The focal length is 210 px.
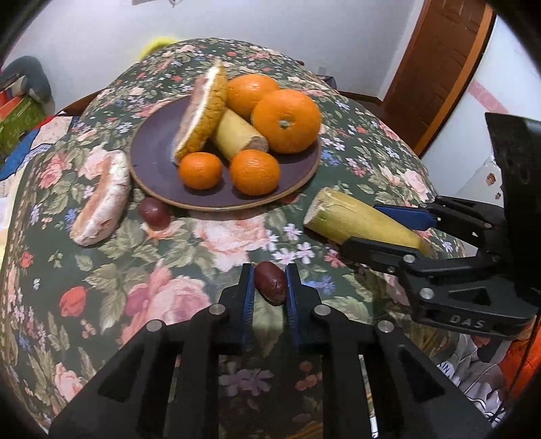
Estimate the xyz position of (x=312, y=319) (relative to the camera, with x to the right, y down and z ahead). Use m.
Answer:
(0.016, 0.040, 0.074)

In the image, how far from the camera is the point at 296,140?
0.172 metres

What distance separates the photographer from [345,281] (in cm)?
13.4

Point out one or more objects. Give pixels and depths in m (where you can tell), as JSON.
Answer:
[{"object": "sugared bun", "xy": [105, 199], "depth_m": 0.121}, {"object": "wooden door", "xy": [436, 63]}, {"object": "dark red grape", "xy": [269, 281], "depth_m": 0.113}, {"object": "purple plate", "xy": [158, 175], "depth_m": 0.158}, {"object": "floral tablecloth", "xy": [189, 256], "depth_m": 0.128}, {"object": "bread slice", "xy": [203, 111], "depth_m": 0.145}]

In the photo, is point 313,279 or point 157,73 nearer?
point 313,279

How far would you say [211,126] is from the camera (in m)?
0.154

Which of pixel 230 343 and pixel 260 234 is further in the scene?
pixel 260 234

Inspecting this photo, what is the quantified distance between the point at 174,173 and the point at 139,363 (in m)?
0.155

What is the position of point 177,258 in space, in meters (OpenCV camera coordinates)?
(-0.062, 0.027, 0.125)

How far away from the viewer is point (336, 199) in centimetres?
13.5

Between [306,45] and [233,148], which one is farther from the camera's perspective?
[306,45]

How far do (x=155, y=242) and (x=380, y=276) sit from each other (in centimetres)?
16.7

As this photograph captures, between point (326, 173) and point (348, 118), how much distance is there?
17.1 cm

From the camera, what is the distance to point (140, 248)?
12.6 cm

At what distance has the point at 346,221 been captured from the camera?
13.1cm

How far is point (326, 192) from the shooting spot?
139mm

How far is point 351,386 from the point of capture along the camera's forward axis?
0.040 metres

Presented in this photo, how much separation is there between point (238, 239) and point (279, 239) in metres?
0.029
